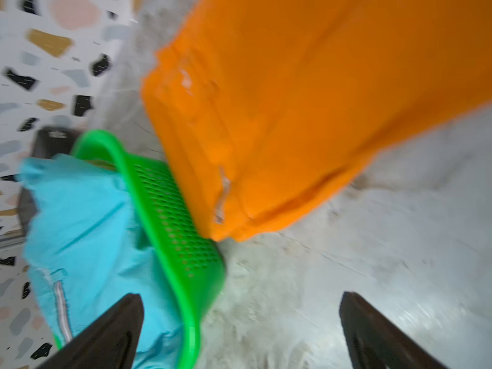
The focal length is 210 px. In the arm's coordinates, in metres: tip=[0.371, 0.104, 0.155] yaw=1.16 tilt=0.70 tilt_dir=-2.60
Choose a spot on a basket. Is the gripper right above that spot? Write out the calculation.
Basket: pixel (188, 254)
Where the gripper would land: (322, 230)
Error right in the picture ≈ -0.113 m
Error up in the picture ≈ -0.026 m
Picture right, in the arm's axes = (cos(yaw), sin(yaw)) = (cos(1.16), sin(1.16)) = (0.399, 0.917)
Picture up, in the arm's axes = (-sin(yaw), cos(yaw)) = (-0.917, 0.399)
Move = error right × picture right + error up × picture up = -0.113 × (0.399, 0.917) + (-0.026) × (-0.917, 0.399) = (-0.021, -0.114) m
Goal = tip + move = (0.371, 0.104) + (-0.021, -0.114) = (0.350, -0.010) m
Distance to move = √((-0.021)² + (-0.114)²) = 0.116 m
Lined up (within 0.02 m)? 0.116 ≥ 0.02, so no
